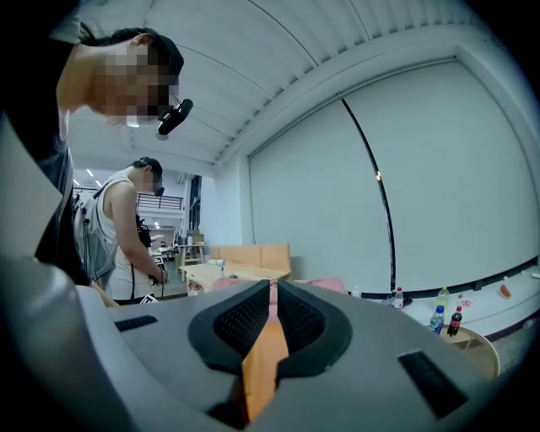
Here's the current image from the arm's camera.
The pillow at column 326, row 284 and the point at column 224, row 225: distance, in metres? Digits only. 2.163
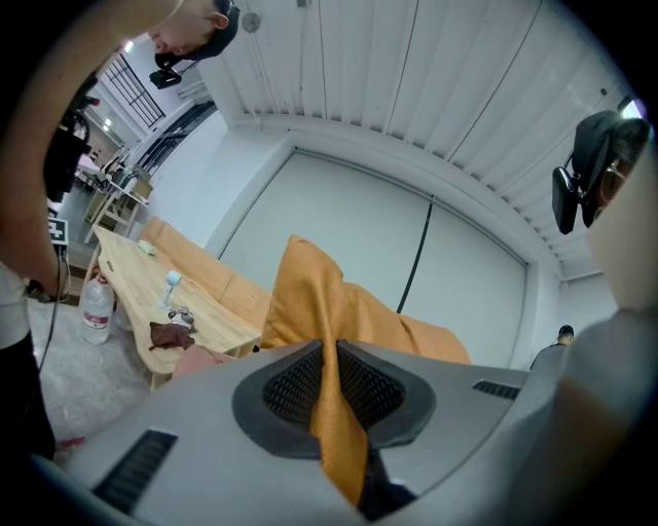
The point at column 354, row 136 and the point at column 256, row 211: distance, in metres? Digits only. 1.293
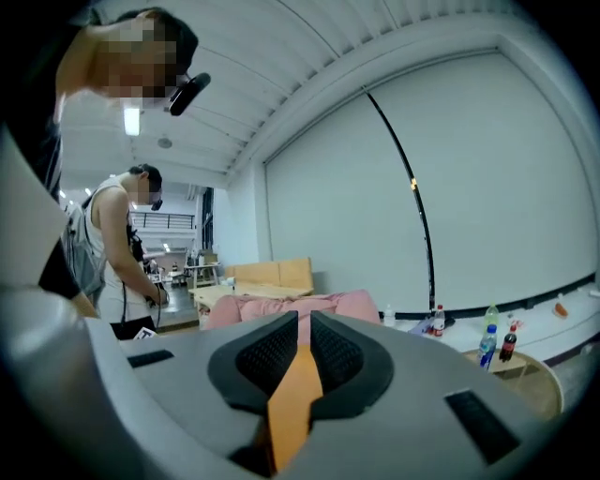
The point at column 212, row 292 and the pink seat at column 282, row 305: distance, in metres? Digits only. 1.140
